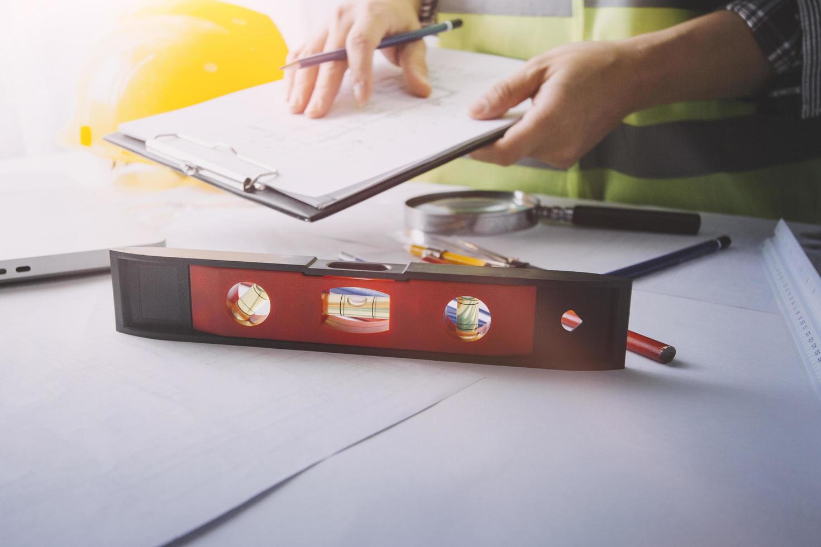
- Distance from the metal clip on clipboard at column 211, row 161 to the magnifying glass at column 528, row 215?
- 22.6 centimetres
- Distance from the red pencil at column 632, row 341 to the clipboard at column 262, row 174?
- 25.2 centimetres
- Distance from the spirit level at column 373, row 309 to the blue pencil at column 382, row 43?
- 31.9 centimetres
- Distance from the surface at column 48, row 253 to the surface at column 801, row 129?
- 55.6 centimetres
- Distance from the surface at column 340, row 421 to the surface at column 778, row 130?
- 48.9 centimetres
